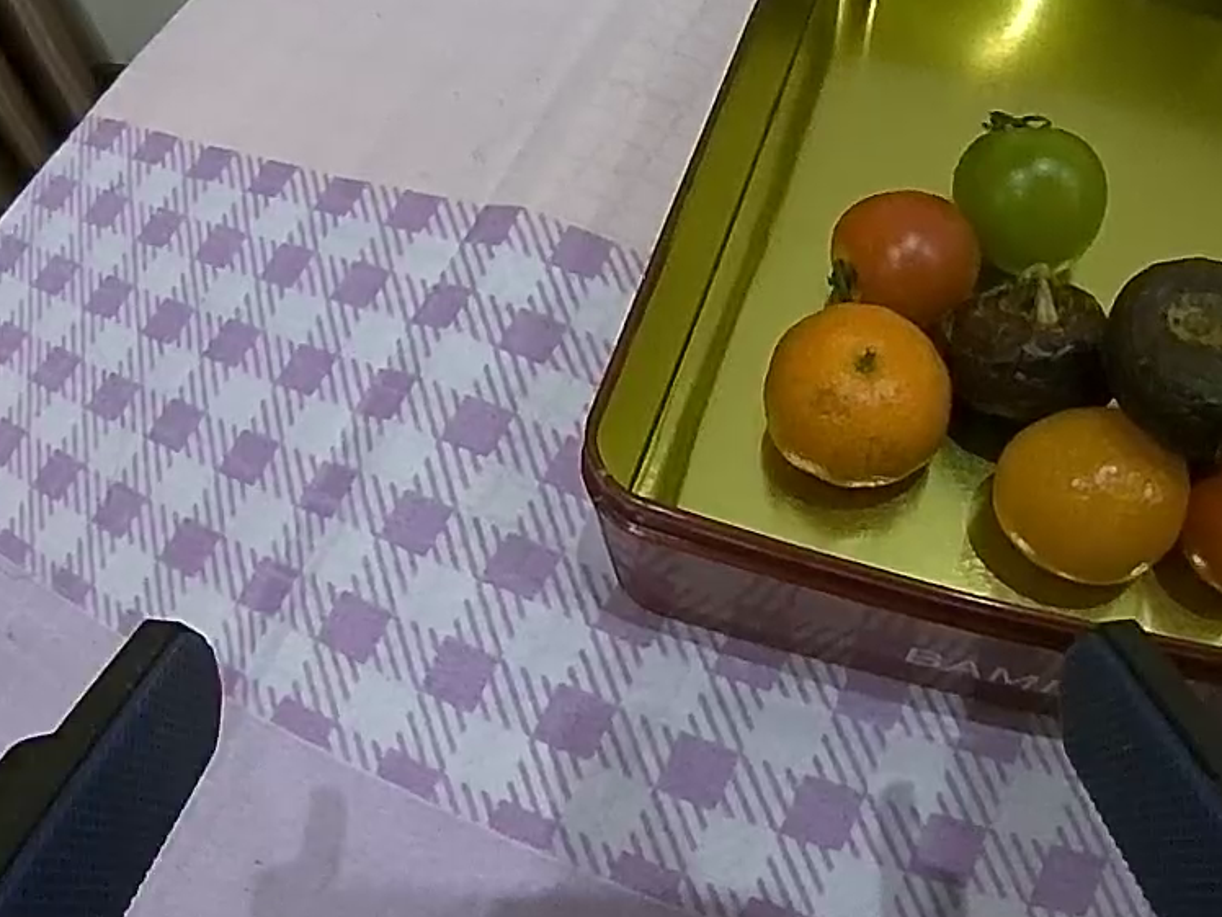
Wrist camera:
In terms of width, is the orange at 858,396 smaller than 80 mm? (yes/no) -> Yes
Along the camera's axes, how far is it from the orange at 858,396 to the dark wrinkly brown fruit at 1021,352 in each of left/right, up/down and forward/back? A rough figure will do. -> Right: 35 mm, then up: 8 mm, then forward: 2 mm
